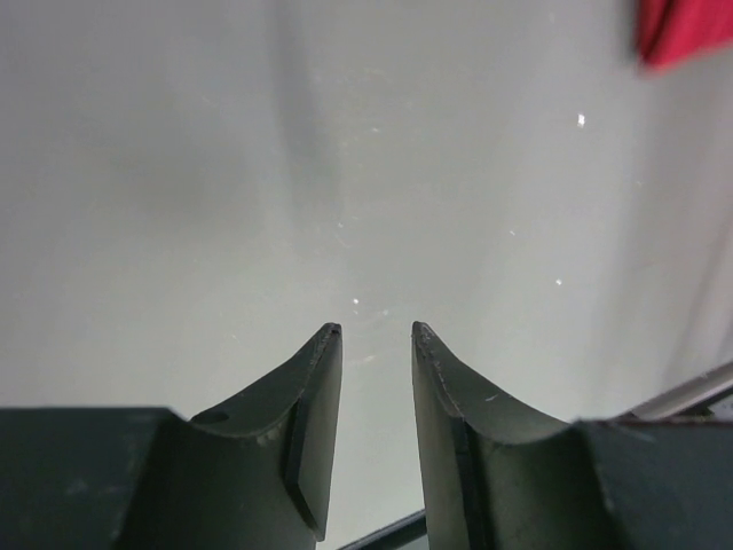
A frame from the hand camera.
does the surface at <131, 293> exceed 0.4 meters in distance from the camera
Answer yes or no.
no
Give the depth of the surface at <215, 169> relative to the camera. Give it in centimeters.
approximately 18 centimeters
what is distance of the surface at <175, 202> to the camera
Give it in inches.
approximately 7 inches
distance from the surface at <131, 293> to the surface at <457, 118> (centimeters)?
approximately 17 centimeters
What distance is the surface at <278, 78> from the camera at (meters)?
approximately 0.17 meters
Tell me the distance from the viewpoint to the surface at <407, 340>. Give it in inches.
approximately 11 inches
